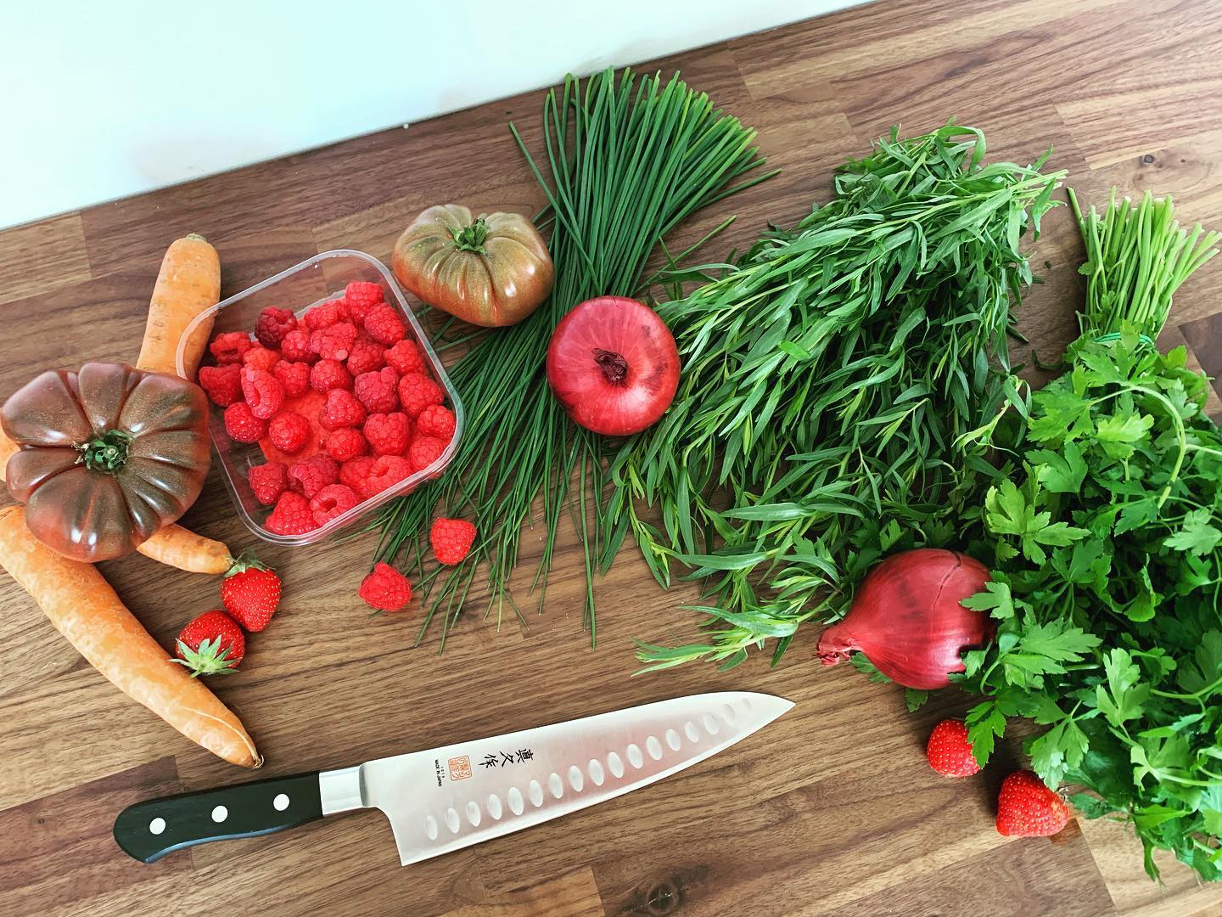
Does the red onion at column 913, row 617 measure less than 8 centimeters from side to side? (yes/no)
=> Yes
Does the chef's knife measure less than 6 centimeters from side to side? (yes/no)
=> Yes
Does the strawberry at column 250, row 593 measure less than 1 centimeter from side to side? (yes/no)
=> No
